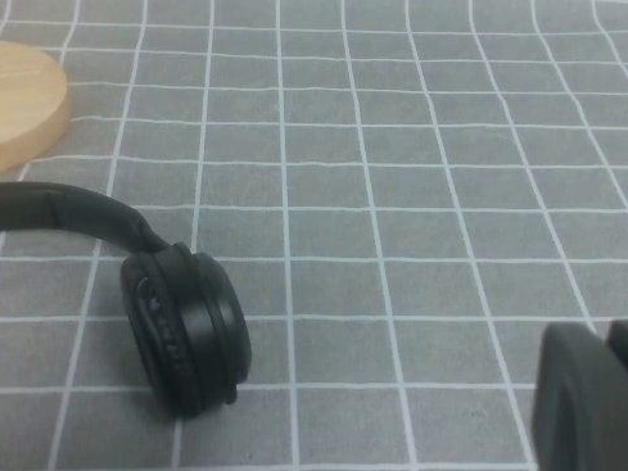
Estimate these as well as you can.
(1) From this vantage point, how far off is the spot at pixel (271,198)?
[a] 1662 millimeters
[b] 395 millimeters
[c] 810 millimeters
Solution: b
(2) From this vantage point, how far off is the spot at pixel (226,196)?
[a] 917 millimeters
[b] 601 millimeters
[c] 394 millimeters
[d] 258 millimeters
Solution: c
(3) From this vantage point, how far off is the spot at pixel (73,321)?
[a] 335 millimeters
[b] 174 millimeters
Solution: a
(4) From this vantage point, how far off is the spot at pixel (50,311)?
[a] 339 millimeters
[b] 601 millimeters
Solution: a
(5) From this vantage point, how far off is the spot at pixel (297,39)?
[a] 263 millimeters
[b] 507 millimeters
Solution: b
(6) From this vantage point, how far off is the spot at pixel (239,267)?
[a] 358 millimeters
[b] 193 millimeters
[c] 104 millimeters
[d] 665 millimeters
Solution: a
